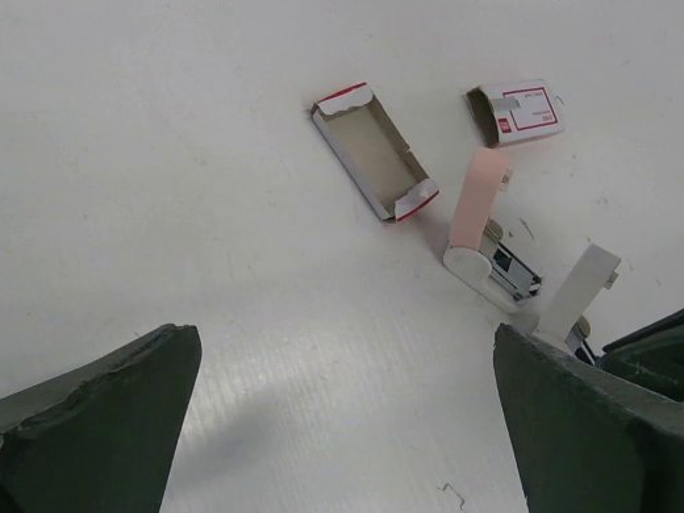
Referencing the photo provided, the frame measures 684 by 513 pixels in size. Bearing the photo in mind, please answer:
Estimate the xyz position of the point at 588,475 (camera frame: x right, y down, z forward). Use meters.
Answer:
(0.044, 0.039, 0.089)

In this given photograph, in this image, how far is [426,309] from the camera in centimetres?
26.8

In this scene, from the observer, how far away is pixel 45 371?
182 millimetres

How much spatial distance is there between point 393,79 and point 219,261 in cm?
15.9

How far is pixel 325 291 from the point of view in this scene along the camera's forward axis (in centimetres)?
24.4

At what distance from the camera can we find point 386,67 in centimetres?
30.8

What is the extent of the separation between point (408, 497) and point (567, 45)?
0.360m

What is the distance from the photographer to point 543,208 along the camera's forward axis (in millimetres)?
335

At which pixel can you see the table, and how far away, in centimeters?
(451, 493), 24.2 centimeters

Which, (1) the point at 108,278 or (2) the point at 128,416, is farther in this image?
(1) the point at 108,278

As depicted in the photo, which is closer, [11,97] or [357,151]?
[11,97]

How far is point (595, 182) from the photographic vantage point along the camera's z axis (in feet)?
1.217

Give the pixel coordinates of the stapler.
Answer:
(487, 234)

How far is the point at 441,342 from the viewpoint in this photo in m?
0.266

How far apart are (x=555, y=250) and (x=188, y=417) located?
0.802 feet

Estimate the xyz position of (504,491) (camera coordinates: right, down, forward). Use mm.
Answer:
(82, 119, 256)

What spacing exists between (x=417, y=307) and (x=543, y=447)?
157 millimetres

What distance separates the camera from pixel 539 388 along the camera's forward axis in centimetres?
11.3

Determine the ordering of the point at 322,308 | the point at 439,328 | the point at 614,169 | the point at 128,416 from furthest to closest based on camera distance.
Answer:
the point at 614,169 > the point at 439,328 > the point at 322,308 > the point at 128,416
